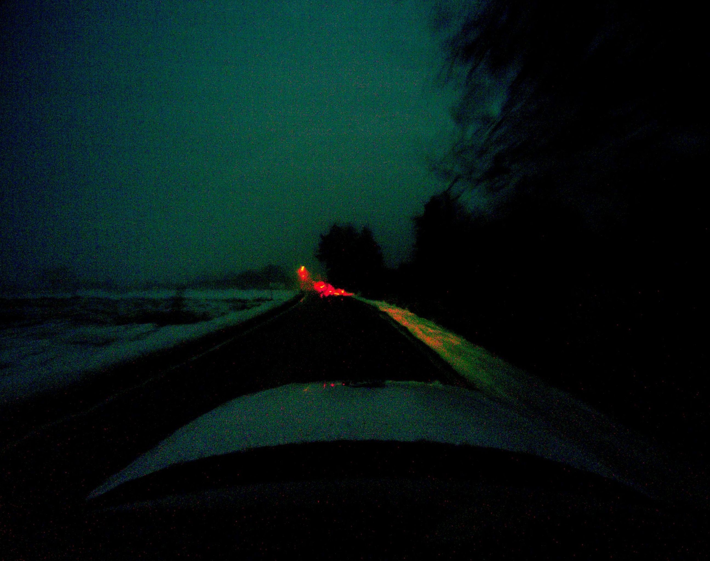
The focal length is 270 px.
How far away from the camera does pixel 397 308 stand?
14273 mm

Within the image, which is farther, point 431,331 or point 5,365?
point 431,331

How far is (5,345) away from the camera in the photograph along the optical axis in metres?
6.09

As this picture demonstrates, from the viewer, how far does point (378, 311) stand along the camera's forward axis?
13.6 metres

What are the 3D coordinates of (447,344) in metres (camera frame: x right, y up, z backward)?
(2.01, -1.48, -6.10)

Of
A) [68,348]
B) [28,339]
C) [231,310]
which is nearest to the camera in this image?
[68,348]

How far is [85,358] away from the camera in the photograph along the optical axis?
5.29 meters

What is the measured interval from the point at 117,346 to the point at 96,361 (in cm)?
161

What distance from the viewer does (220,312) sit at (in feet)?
42.4

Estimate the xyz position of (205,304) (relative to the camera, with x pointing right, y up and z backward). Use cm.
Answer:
(-1063, -176, -1831)

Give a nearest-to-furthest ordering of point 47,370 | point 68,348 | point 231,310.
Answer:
point 47,370 < point 68,348 < point 231,310

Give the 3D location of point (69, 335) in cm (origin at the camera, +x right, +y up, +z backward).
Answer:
(-843, -162, -771)

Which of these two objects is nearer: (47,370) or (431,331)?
(47,370)

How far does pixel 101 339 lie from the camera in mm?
6599

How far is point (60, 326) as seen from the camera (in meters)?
8.88

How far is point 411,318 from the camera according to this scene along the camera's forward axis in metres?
10.2

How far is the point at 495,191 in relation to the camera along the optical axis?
351 cm

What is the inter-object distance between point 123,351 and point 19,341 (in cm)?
335

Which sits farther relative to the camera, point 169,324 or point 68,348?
point 169,324

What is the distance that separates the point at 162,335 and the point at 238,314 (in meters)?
5.30

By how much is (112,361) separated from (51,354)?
1.73 metres

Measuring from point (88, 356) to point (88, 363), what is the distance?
96cm

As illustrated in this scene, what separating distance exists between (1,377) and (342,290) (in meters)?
25.0
